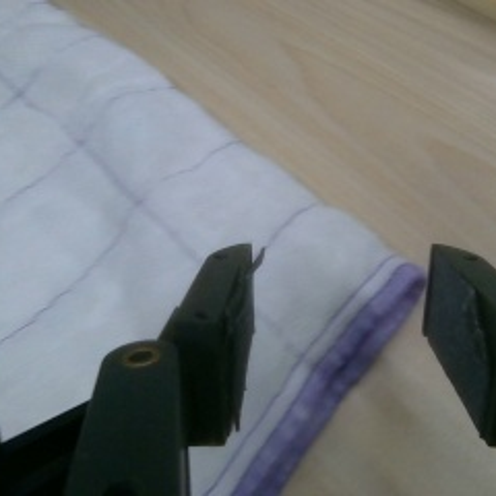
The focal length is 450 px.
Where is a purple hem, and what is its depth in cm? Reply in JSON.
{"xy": [339, 368], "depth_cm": 14.4}
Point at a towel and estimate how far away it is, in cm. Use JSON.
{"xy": [60, 184], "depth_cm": 18.5}
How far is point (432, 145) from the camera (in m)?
0.18
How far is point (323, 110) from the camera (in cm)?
19.6
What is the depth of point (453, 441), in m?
0.13
